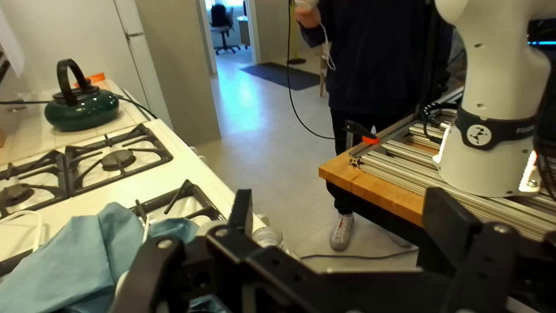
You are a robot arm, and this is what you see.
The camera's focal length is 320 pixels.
### what depth is the spot at 231,38 at
(Unit: feet)
20.4

### The spot at 293,208 nearer to the lens than the spot at 311,67? (Y/N)
Y

### Tell me the distance from the viewpoint to the spot at 225,38. (Unit: feet)
20.3

### What distance separates the spot at 231,38 from the spot at 429,257, in feet?
20.5

### Estimate how far from the lens the spot at 190,128 is. (Unit: feet)
9.2

### Depth of the spot at 401,201 from the viewer, in feet?
2.1

